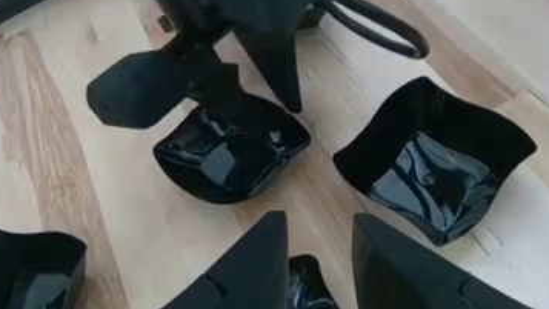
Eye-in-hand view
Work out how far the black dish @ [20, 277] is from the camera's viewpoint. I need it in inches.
12.9 inches
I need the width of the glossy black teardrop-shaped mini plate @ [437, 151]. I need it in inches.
3.3 inches
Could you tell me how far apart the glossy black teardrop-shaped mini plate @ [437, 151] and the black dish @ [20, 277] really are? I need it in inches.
11.1 inches
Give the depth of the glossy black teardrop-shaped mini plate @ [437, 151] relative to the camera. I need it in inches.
12.3 inches
